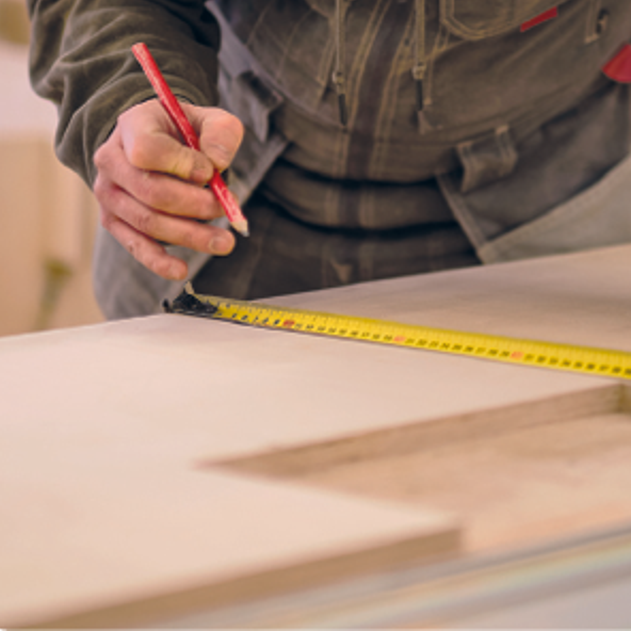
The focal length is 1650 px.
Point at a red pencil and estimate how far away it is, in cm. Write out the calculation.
Pixel: (188, 135)
Endpoints: (137, 45), (246, 235)
Size in pixels = √((246 − 137)² + (235 − 45)²) = 219 px
Actual size ≈ 14.7 cm
Distance from the camera = focal length × actual size / size in pixels = 1650 × 14.7 / 219 = 110.8 cm
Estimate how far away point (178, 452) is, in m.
0.899
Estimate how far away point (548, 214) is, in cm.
147.7
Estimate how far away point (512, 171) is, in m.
1.465
